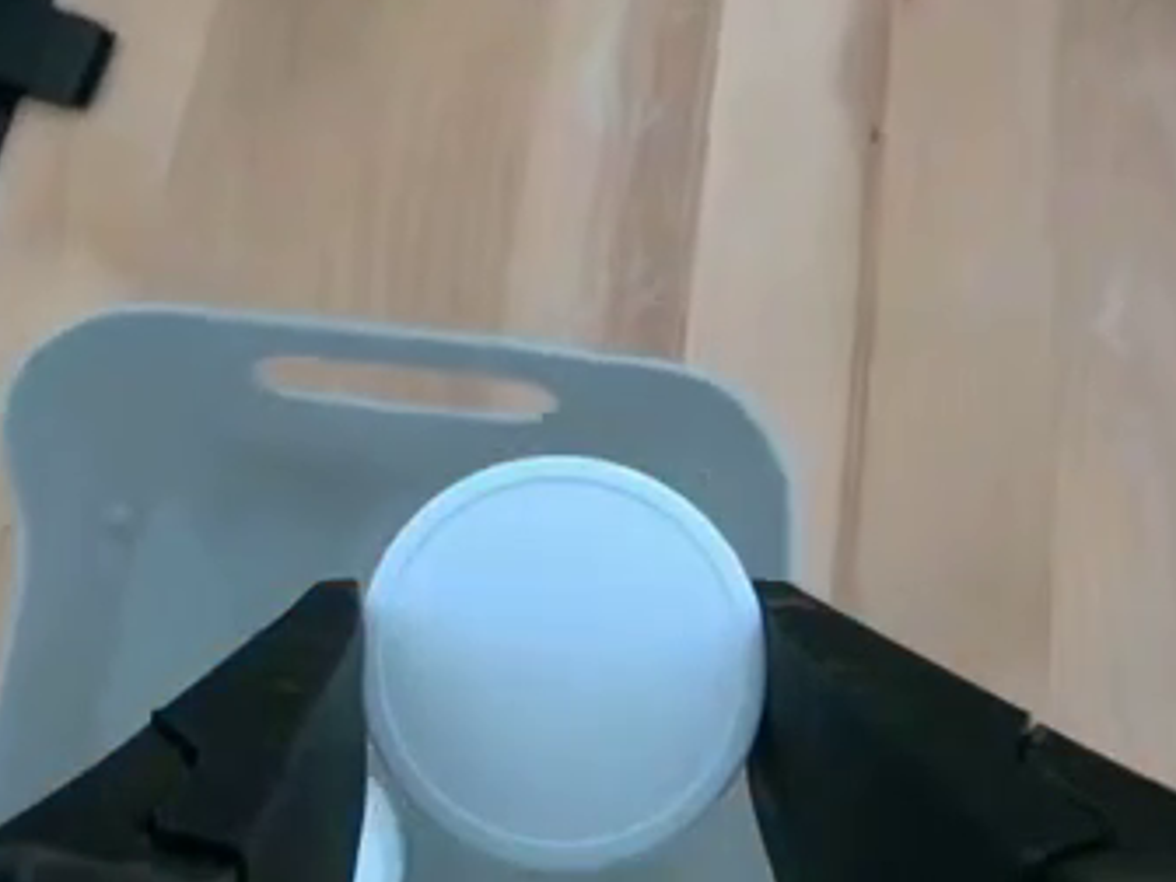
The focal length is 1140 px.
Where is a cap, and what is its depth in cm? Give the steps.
Position in the image: (558, 617)
Edges: (563, 460), (563, 869)
Apparent span = 869 − 460 = 409 px
Physical span ≈ 3.6 cm
Distance = focal length × physical span / apparent span = 1140 × 3.6 / 409 = 10.0 cm
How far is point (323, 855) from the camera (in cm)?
7.9
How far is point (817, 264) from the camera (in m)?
0.291
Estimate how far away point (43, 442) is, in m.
0.207
